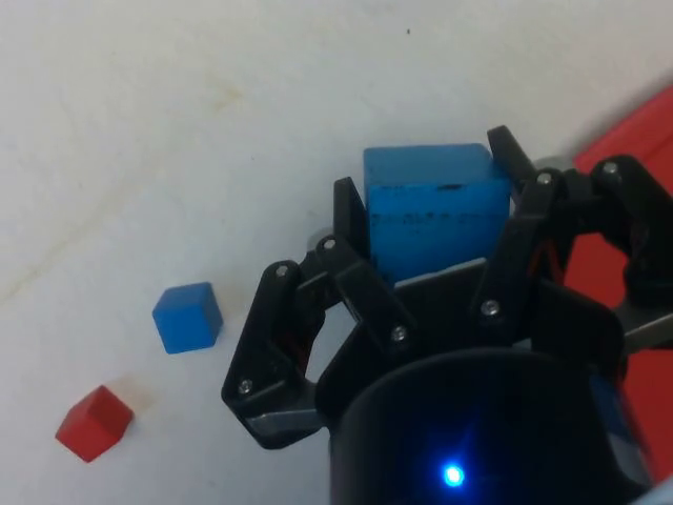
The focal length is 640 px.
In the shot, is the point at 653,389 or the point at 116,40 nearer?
the point at 116,40

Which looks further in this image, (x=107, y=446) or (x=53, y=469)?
(x=53, y=469)

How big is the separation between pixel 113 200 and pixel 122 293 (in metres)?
0.058

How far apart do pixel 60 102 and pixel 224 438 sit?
0.758ft

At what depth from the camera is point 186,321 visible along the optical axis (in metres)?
0.360

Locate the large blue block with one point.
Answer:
(431, 206)

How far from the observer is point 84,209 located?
36.6 cm

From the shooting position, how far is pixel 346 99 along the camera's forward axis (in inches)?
13.33

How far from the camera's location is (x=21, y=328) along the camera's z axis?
0.397 meters

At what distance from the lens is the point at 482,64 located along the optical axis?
1.085 feet

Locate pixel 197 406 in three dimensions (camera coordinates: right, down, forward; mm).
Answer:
(-92, 93, 419)

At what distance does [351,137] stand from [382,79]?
0.111 ft

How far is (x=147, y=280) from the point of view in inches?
15.07

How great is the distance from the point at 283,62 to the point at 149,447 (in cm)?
26.7

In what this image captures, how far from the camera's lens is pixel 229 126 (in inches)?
13.60

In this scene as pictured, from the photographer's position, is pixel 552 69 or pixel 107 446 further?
pixel 107 446

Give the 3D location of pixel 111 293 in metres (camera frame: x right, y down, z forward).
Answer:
(-0.136, 0.018, 0.387)

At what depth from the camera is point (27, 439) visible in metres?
0.431
